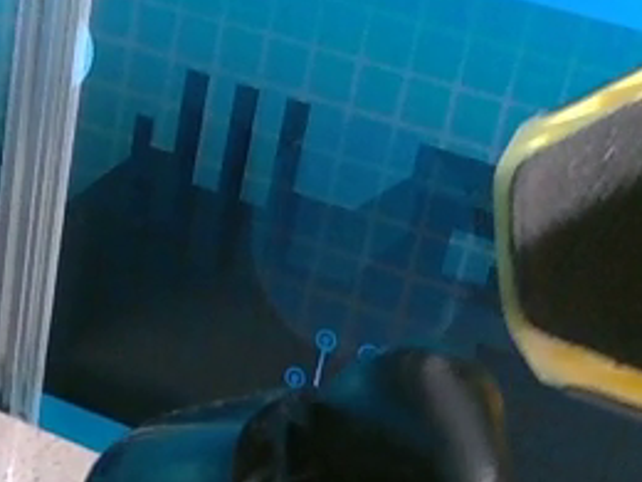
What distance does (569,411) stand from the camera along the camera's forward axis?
678 millimetres

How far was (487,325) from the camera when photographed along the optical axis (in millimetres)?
698

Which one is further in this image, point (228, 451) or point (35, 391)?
point (35, 391)

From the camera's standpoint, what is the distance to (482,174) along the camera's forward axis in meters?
0.69

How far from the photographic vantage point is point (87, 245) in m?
0.84

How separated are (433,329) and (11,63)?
1.273ft

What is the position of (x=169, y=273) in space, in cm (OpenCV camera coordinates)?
(-12.2, 2.8, 80.7)

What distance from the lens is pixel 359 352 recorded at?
0.74 metres

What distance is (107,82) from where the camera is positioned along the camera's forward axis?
0.80 m

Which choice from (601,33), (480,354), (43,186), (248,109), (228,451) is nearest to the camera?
(228,451)

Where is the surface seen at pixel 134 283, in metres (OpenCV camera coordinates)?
(-0.153, 0.037, 0.823)

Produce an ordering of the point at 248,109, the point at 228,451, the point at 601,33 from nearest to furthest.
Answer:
1. the point at 228,451
2. the point at 601,33
3. the point at 248,109

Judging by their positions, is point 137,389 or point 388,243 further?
point 137,389

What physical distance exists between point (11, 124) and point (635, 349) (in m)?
0.77

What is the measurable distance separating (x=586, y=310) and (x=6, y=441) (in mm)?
744

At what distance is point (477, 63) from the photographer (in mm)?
679

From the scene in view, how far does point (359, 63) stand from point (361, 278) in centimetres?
15.7

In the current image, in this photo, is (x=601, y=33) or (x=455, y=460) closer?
(x=455, y=460)

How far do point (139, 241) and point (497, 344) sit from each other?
0.31 m

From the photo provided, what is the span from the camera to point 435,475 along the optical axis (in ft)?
0.23

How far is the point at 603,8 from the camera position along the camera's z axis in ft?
2.09

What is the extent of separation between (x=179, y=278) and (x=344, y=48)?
0.23m

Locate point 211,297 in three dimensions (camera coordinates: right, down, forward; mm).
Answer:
(-87, 47, 794)
